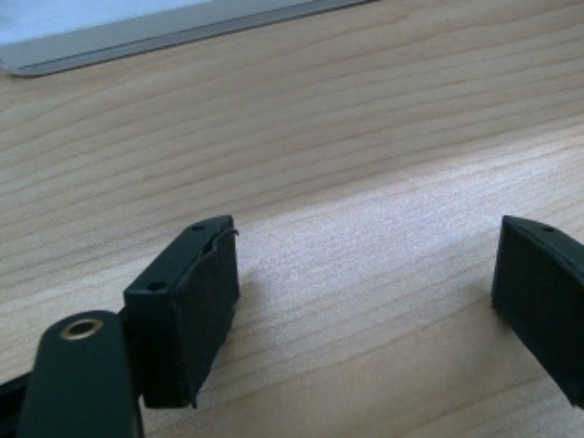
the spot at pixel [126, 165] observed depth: 13cm
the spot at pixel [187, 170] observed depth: 13cm
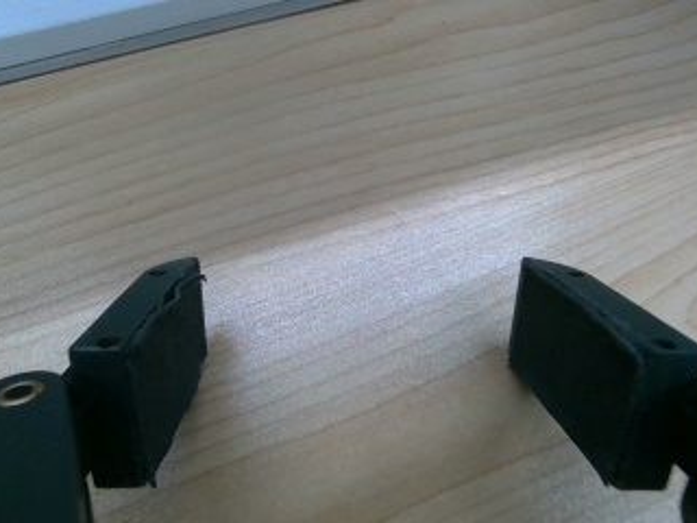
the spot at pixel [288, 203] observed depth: 12cm
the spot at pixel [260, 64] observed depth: 15cm
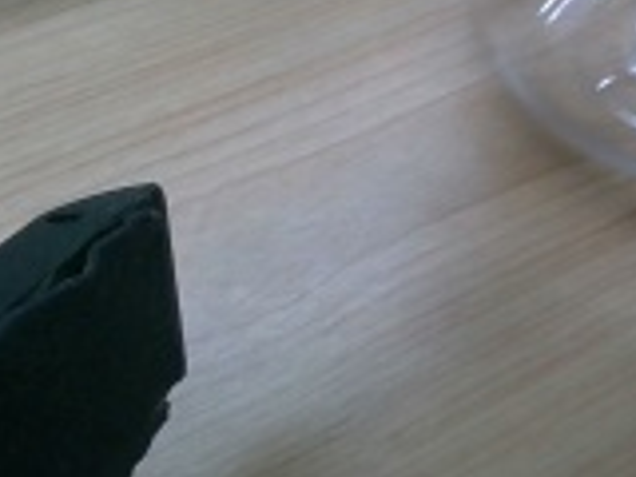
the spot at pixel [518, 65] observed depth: 14cm
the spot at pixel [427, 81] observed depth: 14cm
